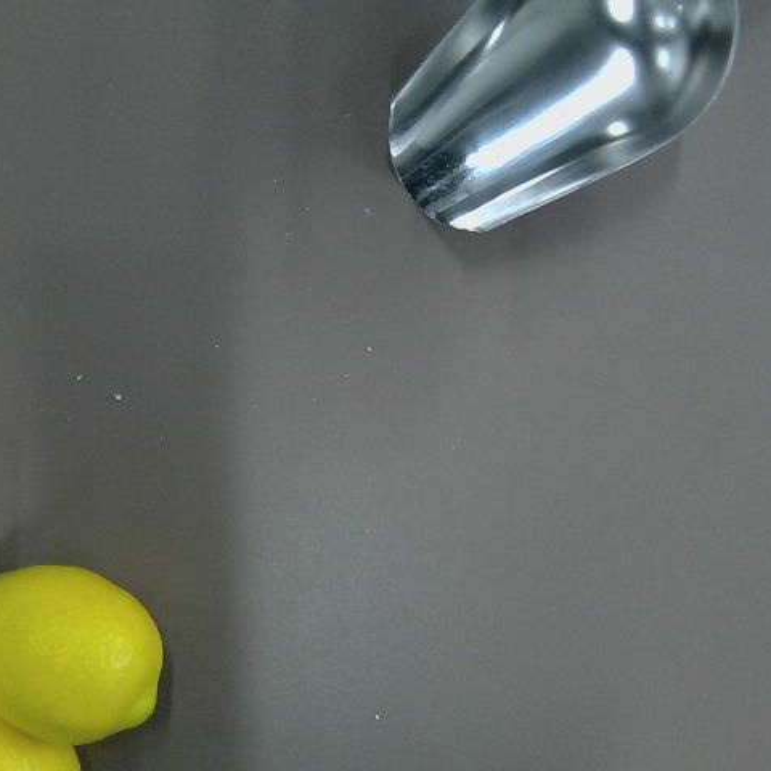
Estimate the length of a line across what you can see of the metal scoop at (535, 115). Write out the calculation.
True size ≈ 12.8 cm
Opposite edges: (391, 115), (697, 115)
Apparent size = 697 - 391 = 306 px
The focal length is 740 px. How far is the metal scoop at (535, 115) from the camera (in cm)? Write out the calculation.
Distance = focal length · true size / apparent size = 740 · 12.8 / 306 = 31.0 cm
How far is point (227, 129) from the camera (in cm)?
33.7
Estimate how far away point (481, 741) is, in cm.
37.2
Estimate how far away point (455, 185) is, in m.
0.328
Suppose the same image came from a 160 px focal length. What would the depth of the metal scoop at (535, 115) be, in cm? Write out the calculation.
Distance = focal length · true size / apparent size = 160 · 12.8 / 306 = 6.7 cm
